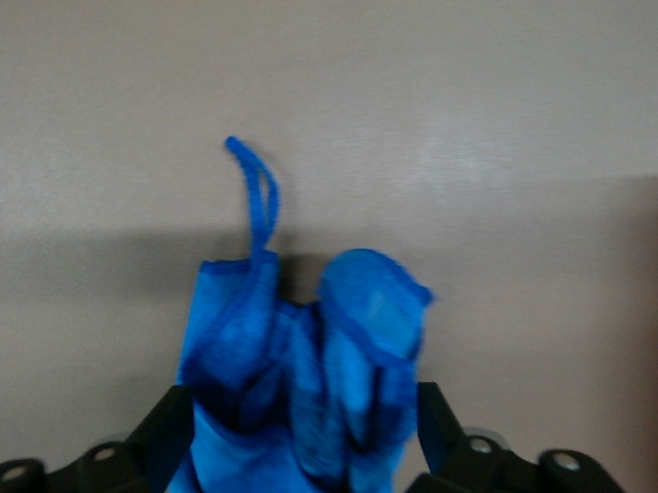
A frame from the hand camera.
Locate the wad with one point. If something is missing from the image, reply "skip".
(308, 370)
